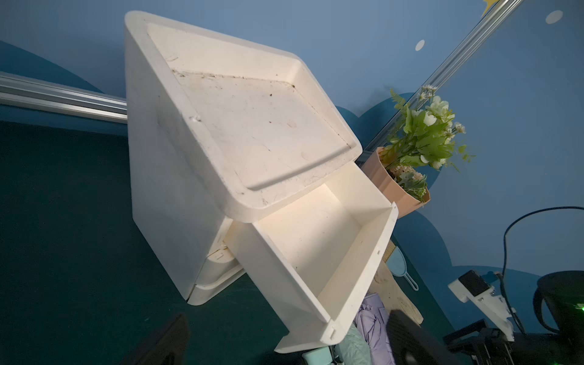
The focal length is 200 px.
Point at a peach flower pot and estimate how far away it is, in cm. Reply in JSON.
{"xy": [374, 169], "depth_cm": 54.4}
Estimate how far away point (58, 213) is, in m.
0.297
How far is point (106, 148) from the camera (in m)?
0.385
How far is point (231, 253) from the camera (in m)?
0.230
